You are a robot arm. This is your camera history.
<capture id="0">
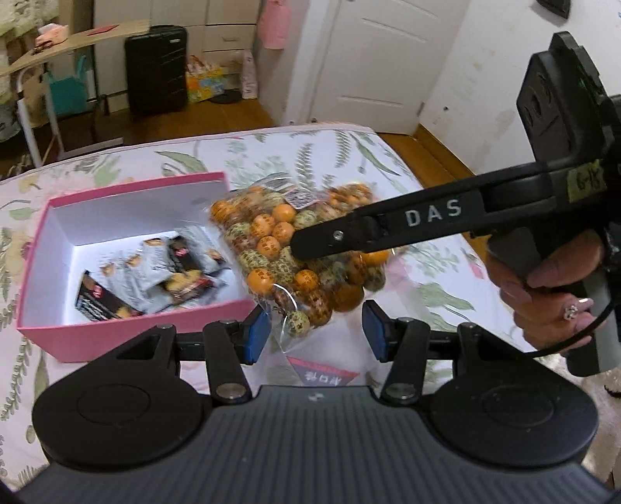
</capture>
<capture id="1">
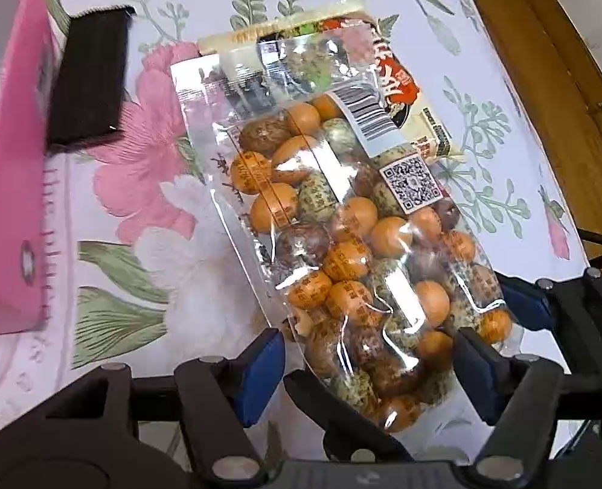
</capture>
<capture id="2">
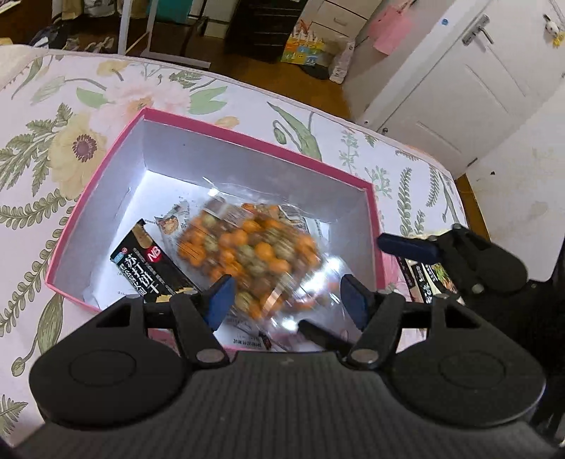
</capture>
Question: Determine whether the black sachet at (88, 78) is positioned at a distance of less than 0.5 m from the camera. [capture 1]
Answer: yes

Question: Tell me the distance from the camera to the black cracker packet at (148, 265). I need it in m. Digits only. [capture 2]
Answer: 0.25

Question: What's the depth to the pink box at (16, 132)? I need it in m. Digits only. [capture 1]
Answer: 0.20

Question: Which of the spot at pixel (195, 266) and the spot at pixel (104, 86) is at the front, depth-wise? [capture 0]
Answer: spot at pixel (195, 266)

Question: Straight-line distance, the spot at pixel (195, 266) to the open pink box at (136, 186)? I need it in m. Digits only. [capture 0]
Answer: 0.14

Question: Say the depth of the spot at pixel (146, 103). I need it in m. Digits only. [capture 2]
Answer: 0.38

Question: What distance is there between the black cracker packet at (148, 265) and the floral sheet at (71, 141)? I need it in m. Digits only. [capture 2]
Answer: 0.25

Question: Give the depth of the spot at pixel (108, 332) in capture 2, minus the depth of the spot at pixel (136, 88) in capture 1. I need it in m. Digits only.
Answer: -0.26

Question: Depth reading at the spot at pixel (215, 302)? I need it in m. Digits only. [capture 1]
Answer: 0.29

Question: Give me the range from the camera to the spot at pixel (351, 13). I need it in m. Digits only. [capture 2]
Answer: 1.34

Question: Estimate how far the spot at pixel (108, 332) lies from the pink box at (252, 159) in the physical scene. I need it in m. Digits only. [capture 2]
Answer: 0.26

